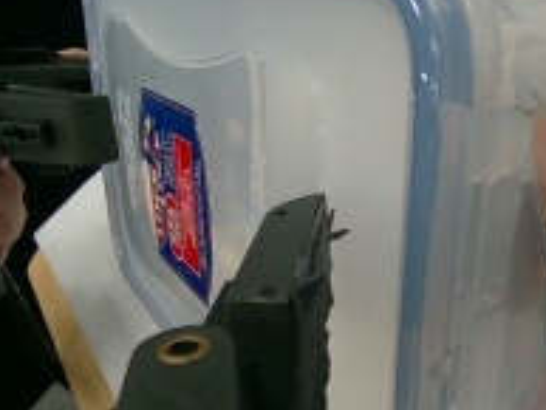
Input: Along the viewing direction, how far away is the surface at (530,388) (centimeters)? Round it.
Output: ~11 cm
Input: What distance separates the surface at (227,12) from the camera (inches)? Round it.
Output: ~6 in
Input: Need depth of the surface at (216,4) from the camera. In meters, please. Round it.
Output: ~0.17 m
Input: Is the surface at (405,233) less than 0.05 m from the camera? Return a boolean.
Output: false
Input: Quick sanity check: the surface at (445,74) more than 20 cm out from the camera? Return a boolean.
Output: false
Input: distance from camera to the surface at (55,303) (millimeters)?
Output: ~461 mm
